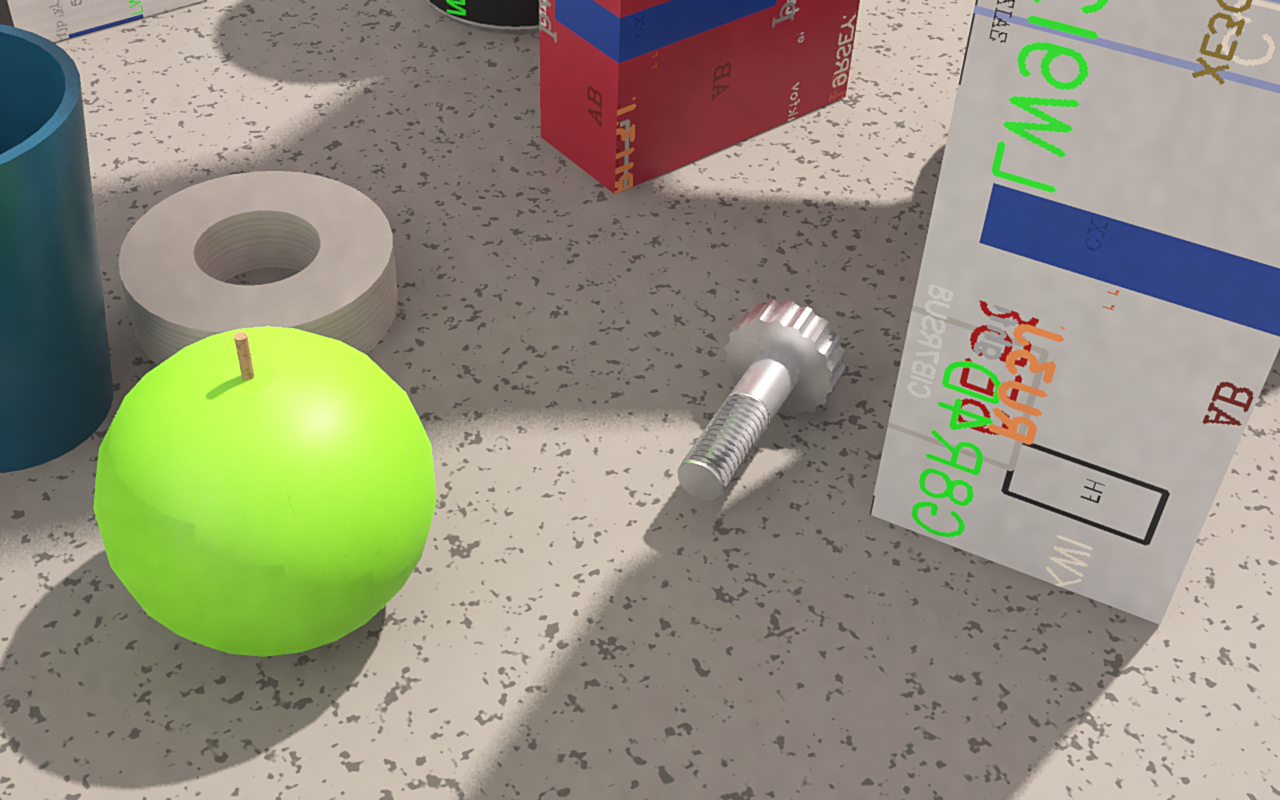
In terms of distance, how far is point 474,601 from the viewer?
1.076 feet

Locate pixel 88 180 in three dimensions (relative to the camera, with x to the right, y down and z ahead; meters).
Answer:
(-0.120, -0.048, 0.328)

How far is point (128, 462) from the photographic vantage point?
282 millimetres

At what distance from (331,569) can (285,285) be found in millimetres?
115

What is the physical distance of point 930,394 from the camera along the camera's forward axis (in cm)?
32.0

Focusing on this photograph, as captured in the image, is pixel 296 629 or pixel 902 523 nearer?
pixel 296 629

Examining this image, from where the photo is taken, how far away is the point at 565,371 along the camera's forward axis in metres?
0.384

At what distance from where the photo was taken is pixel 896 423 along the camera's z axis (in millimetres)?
329

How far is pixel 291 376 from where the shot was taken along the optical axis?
28.8cm

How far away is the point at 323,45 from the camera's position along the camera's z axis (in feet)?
1.638

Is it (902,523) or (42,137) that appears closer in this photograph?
(42,137)

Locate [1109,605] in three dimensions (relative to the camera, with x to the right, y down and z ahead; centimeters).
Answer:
(10.4, 4.6, 33.3)

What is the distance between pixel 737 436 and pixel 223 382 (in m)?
0.117

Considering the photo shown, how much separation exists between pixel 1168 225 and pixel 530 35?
0.288 meters

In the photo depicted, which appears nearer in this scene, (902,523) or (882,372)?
(902,523)

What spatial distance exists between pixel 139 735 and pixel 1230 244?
8.98 inches

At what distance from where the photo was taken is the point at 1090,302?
28.8 centimetres
